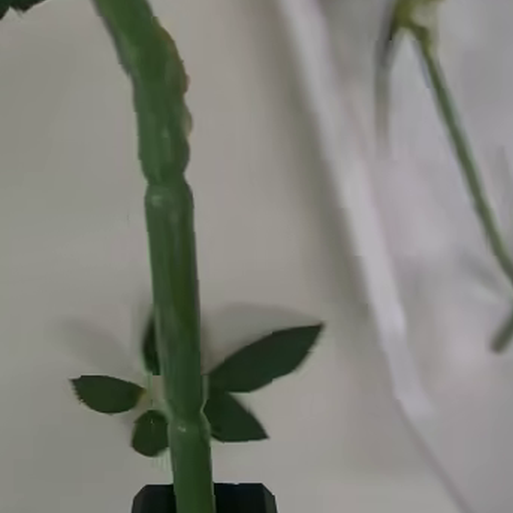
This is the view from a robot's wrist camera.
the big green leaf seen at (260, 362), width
It's about 26mm across.
